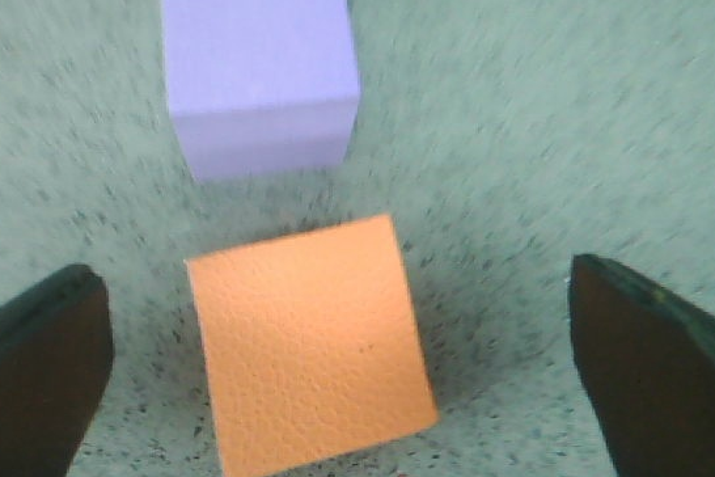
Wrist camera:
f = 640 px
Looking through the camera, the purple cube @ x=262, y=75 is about 0.201 meters away.
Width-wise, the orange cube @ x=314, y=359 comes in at 0.057 meters.
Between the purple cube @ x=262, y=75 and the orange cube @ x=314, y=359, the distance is 0.087 meters.
